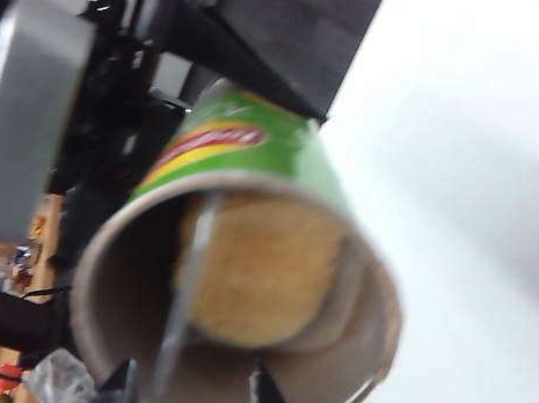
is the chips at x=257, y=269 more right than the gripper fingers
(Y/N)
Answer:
Y
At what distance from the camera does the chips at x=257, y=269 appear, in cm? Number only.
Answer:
12.9
